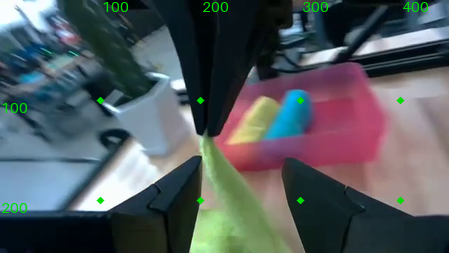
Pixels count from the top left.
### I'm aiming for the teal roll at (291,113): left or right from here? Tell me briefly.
Looks like right.

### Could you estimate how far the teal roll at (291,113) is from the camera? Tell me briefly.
38.4 cm from the camera.

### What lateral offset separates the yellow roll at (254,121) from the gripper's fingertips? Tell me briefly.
About 3.8 cm to the right.

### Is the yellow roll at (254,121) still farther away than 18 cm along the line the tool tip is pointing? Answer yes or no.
yes

